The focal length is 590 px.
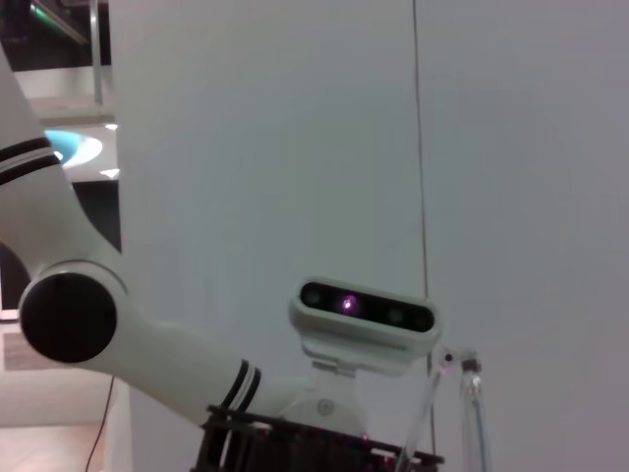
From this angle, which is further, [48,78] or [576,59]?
[48,78]

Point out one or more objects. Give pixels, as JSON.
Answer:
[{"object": "glasses", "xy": [472, 394]}]

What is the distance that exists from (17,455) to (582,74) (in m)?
2.810

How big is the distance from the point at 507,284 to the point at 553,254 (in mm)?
73

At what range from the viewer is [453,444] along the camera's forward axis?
2.686 ft

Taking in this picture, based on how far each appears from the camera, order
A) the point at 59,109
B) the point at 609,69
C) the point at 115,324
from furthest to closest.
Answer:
the point at 59,109
the point at 609,69
the point at 115,324

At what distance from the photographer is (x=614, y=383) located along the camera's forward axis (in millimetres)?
806

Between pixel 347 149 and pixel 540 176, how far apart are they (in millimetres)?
261

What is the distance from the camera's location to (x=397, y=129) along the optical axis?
0.813 metres

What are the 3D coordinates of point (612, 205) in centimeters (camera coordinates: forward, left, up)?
(80.1, -38.8, 4.4)

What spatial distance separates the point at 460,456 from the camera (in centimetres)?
81.9

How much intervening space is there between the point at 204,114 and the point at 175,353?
473 mm

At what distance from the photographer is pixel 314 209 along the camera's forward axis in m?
0.819

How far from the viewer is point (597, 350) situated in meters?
0.806

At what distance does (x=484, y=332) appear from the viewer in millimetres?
812

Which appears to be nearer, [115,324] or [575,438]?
[115,324]

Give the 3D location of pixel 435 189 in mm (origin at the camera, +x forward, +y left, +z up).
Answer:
(813, -156, 66)

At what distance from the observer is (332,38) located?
2.668 feet
